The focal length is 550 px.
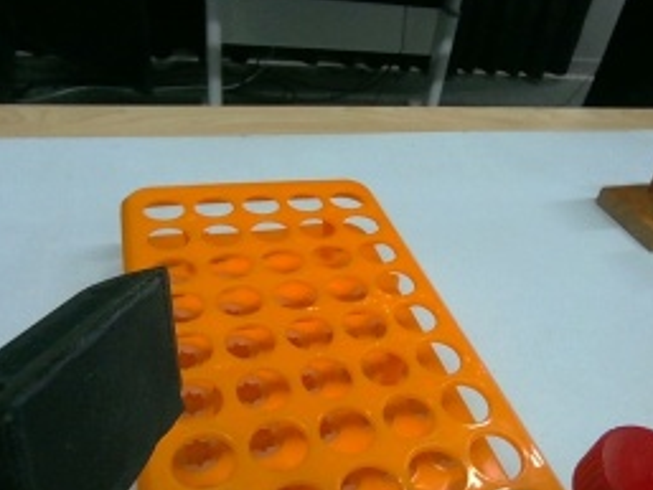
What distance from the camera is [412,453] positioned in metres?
0.173

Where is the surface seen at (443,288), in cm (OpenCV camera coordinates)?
(6.9, 2.6, 31.9)

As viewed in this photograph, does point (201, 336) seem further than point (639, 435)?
Yes

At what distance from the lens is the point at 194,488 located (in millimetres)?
159

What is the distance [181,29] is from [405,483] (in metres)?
2.157

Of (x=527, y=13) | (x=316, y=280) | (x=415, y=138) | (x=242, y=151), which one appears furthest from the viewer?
(x=527, y=13)

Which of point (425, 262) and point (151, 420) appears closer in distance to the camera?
point (151, 420)

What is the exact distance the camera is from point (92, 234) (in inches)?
12.75

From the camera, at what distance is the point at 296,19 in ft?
5.723

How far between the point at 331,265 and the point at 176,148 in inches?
8.24

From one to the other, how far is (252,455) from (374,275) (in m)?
0.099

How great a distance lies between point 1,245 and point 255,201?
0.136 meters

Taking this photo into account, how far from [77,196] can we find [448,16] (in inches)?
66.78

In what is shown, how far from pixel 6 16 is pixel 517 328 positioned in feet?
6.425

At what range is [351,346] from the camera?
207 mm

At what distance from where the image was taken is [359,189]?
0.999 feet

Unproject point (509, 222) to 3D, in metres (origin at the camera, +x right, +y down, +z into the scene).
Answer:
(0.132, -0.016, 0.386)

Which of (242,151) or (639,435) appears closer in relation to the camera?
(639,435)

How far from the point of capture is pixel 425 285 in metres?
0.242

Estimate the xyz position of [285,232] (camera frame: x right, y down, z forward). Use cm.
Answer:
(-1.8, -0.6, 26.5)

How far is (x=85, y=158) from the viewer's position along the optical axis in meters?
0.386

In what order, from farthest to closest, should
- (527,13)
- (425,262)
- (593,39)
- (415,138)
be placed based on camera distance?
(593,39) → (527,13) → (415,138) → (425,262)

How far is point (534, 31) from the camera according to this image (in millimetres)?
2447
